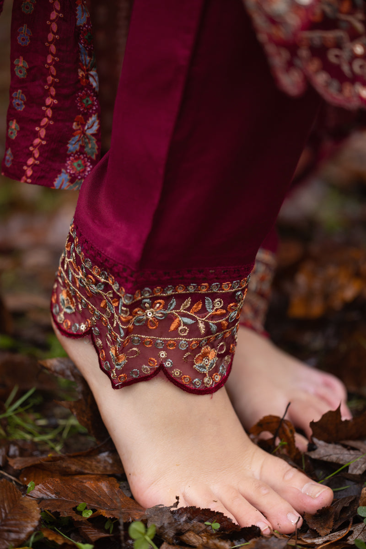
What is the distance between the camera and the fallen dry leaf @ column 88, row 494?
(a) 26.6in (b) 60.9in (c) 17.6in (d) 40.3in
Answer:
c
